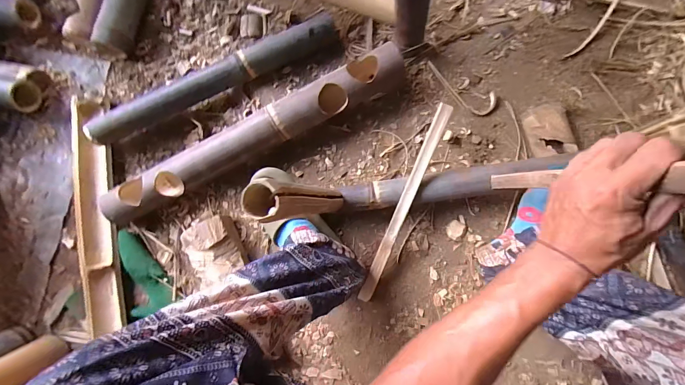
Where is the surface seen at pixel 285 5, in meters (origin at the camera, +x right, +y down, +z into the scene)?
(-0.133, -0.437, 0.737)

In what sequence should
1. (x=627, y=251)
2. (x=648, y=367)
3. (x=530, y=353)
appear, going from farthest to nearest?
(x=530, y=353)
(x=648, y=367)
(x=627, y=251)

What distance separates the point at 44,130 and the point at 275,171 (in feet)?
1.961

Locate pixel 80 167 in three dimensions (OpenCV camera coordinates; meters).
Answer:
(-0.550, -0.052, 0.662)

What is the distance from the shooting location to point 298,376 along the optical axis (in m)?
0.616

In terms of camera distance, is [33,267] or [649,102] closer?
[649,102]

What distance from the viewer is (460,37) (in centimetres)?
66.2

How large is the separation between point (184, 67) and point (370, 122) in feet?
1.467

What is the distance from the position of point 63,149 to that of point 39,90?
0.436ft

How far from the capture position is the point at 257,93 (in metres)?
0.677

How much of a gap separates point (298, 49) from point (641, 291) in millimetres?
687

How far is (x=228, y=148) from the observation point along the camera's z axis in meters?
0.571

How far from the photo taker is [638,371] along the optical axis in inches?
14.14

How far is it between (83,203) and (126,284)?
19.2 centimetres

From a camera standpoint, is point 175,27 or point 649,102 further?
point 175,27

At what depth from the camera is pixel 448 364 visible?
260 mm

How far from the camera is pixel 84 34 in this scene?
67.9 centimetres

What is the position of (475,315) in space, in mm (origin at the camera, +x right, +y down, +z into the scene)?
(117, 108, 277)

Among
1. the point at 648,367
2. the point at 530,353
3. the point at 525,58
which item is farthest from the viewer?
the point at 525,58

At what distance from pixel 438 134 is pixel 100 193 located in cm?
69.4

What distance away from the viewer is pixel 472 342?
265 mm

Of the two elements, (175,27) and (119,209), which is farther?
(175,27)

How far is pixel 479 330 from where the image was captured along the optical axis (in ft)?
0.881
